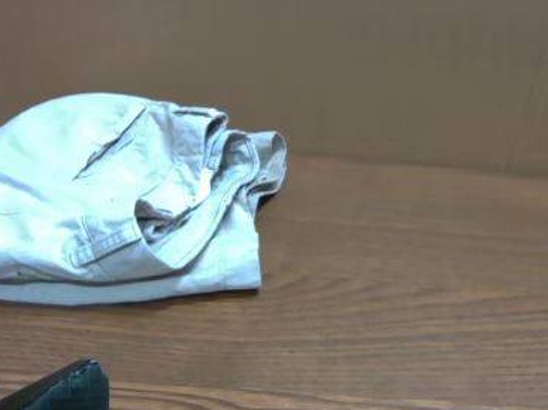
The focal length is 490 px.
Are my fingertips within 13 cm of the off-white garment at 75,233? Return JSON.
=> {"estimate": false}
